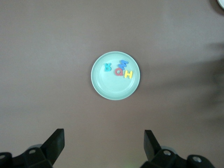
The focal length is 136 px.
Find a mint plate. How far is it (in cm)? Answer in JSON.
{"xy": [105, 91], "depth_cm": 58.2}
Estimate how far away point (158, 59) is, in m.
0.57
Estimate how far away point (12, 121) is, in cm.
61.5
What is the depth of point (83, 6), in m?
0.53
